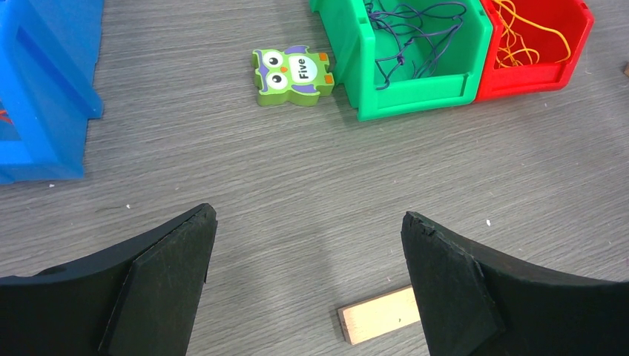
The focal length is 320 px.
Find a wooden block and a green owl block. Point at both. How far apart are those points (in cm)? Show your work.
Wooden block: at (385, 313), depth ~ 23.5 cm
Green owl block: at (294, 78), depth ~ 28.3 cm
Gap across the image ~ 20.1 cm
Depth gap = 28.3 - 23.5 = 4.8 cm
Distance = sqrt(gap across the image**2 + depth gap**2) = sqrt(20.1**2 + 4.8**2) = 20.7 cm
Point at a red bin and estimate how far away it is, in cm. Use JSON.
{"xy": [564, 15], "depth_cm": 31.5}
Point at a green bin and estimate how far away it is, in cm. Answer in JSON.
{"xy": [361, 44], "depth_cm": 23.9}
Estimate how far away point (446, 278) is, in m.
0.100
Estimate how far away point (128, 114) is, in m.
0.262
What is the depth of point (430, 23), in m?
0.321
